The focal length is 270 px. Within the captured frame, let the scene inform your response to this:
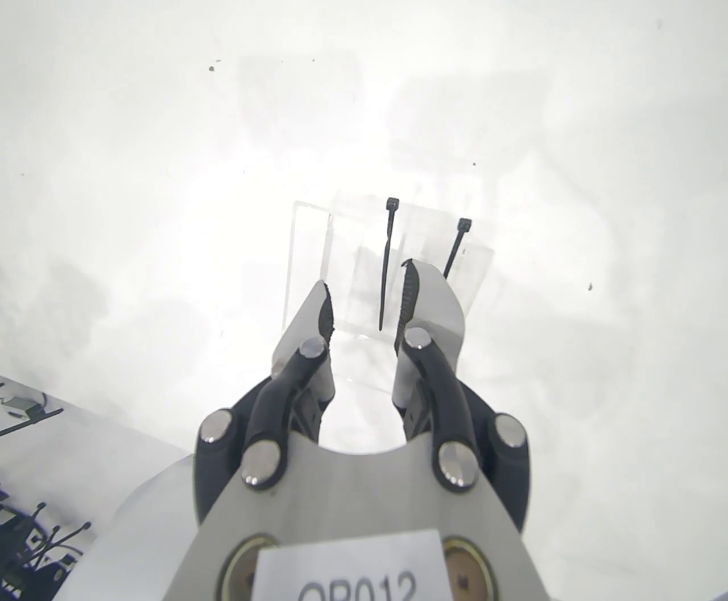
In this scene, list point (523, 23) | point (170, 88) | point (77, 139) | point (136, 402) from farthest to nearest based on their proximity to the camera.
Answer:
point (136, 402)
point (77, 139)
point (170, 88)
point (523, 23)

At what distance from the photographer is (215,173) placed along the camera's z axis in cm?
16.5

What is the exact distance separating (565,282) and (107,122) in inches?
12.10

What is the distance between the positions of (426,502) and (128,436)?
253.7cm

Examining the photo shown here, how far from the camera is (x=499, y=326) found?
0.527 feet

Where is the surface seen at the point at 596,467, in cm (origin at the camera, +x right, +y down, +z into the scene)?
(16.1, 12.8, 18.1)

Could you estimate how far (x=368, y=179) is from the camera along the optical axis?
0.479 feet

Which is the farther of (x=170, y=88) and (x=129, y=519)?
(x=129, y=519)

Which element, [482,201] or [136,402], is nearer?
[482,201]

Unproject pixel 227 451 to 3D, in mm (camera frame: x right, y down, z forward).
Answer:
(-35, 41, 63)

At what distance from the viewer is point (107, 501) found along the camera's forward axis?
2.183 m

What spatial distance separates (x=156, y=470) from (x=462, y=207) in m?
2.650

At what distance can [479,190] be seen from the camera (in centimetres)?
13.6

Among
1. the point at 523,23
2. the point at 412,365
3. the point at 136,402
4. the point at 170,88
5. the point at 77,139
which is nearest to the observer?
the point at 412,365

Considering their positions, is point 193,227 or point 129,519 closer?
point 193,227

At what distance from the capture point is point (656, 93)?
108 millimetres

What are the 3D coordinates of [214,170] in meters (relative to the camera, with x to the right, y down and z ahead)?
(-0.101, -0.076, 0.164)

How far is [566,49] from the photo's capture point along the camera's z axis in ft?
0.359

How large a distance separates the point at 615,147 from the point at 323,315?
15.2cm

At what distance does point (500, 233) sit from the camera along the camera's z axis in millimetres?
142

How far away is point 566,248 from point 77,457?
3.376 meters

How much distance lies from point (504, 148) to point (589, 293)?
0.092 meters

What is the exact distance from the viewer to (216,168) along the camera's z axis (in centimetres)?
16.3
